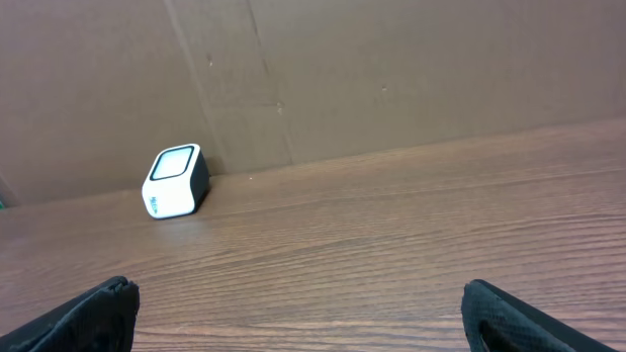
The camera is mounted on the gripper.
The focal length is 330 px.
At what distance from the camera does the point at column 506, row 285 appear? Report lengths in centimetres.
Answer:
Maybe 29.7 centimetres.
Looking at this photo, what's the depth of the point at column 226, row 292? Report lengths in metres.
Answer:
Maybe 0.367 metres.
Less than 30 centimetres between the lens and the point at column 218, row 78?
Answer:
Nope.
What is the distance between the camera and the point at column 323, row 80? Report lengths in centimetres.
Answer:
That's 57.6 centimetres.
